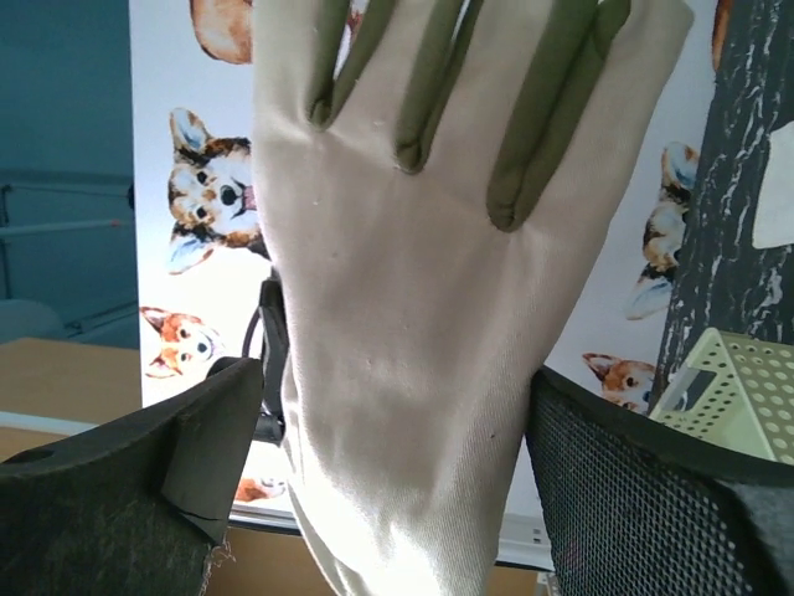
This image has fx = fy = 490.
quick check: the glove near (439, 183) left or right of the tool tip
right
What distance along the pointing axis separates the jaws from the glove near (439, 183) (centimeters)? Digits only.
2.2
